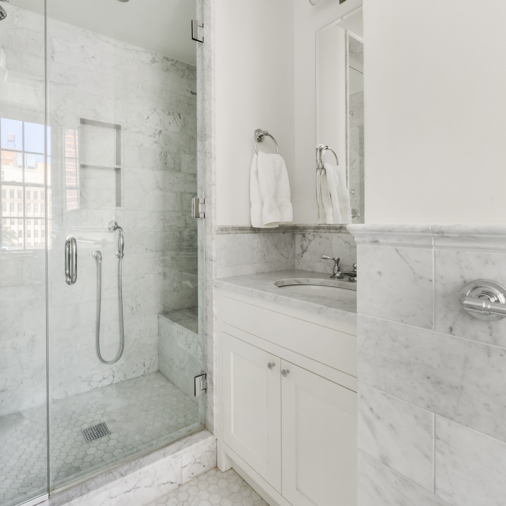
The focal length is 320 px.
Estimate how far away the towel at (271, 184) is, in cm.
157.0
